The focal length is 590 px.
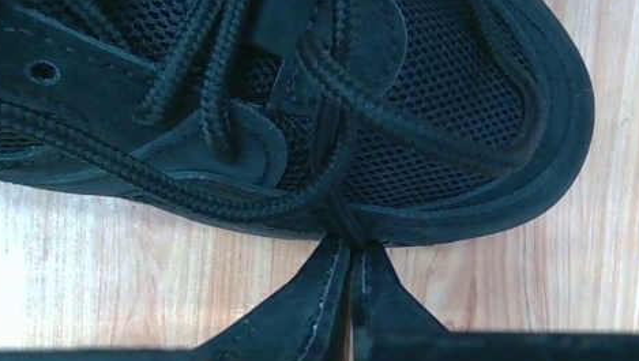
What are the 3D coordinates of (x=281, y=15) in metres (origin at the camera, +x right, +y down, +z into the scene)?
(-0.006, -0.029, 0.105)

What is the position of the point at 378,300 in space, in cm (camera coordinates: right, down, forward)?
(1.0, 2.1, 10.1)

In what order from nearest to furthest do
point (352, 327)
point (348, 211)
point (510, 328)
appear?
point (352, 327)
point (348, 211)
point (510, 328)

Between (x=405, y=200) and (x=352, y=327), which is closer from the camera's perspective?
(x=352, y=327)

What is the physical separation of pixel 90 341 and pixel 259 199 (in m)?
0.098

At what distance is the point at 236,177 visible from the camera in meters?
0.111

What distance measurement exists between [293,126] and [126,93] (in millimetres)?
31

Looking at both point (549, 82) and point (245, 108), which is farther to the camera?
point (549, 82)

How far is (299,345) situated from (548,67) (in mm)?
90

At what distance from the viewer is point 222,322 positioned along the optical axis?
18.6 centimetres

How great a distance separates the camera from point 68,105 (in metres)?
0.092

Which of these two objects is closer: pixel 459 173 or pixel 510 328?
pixel 459 173

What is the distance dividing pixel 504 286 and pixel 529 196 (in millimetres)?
76

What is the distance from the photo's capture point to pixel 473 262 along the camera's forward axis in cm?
19.5

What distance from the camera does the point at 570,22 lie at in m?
0.190

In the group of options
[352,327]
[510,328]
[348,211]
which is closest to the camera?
[352,327]

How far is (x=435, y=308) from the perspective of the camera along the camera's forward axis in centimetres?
19.5

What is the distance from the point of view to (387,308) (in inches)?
3.79

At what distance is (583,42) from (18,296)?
0.194 metres

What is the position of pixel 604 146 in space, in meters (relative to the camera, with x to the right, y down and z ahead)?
(0.100, -0.012, 0.197)

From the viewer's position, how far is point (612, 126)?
19.6cm

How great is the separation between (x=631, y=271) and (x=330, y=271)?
142 mm

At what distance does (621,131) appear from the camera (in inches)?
7.75
